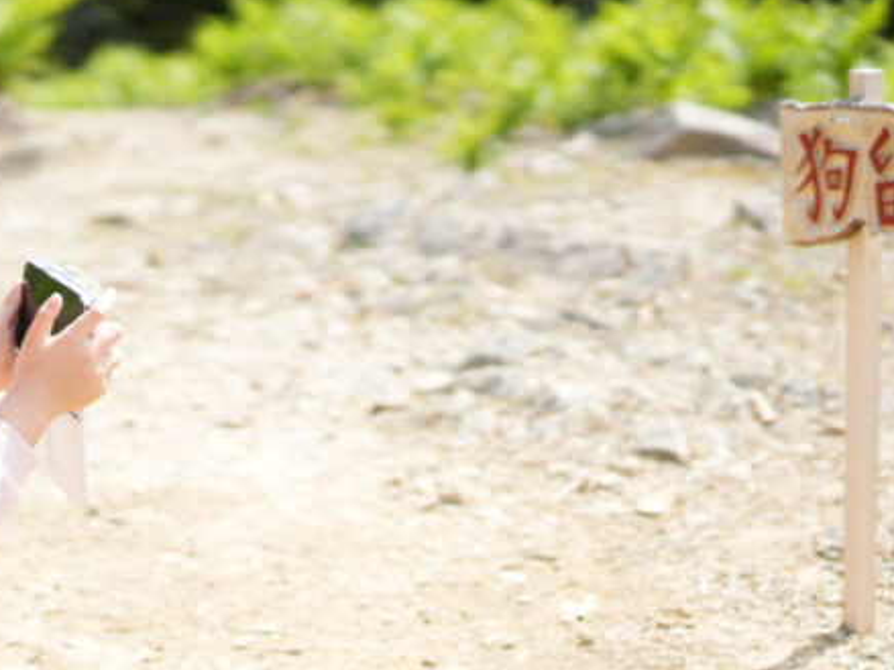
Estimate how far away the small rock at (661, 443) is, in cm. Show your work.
Opposite edges: (632, 446), (690, 446)
True size: about 15.0 cm
Size in pixels = 690 - 632 = 58 px
Focal length: about 1790 px
Distance = focal length * true size / size in pixels = 1790 * 15.0 / 58 = 462.9 cm
